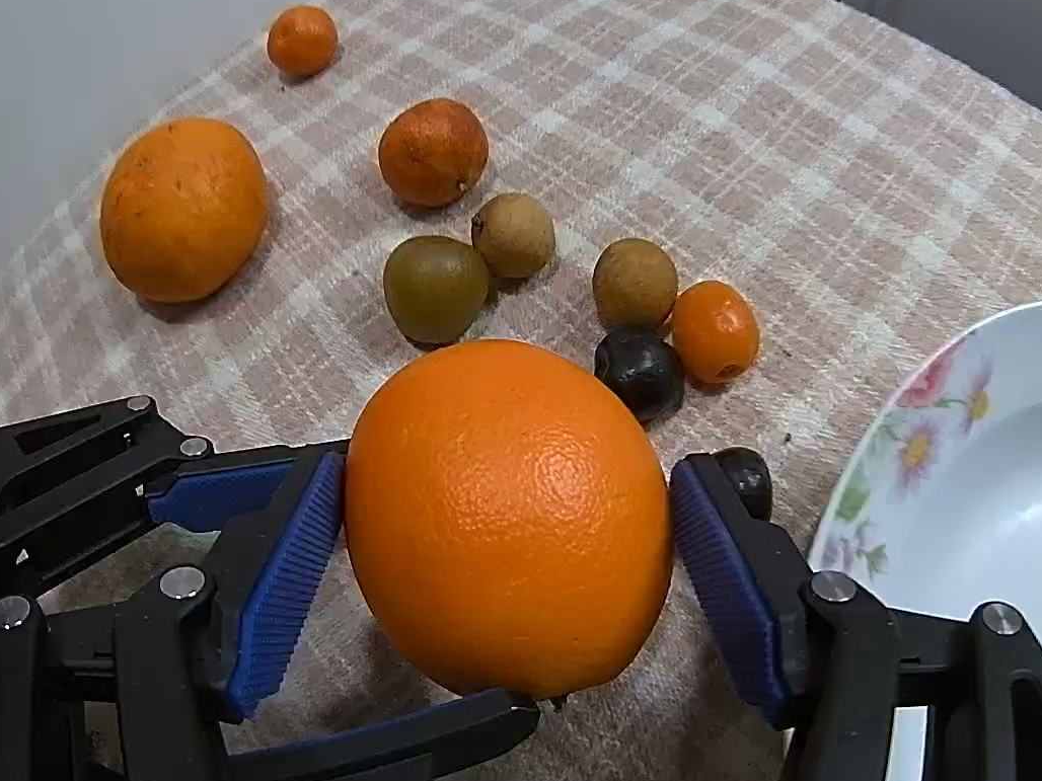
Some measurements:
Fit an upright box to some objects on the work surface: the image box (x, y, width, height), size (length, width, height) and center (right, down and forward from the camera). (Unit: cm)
small orange fruit: [671, 281, 89, 103], [2.5, 2.2, 1.9], [5.4, -1.4, 16.9] cm

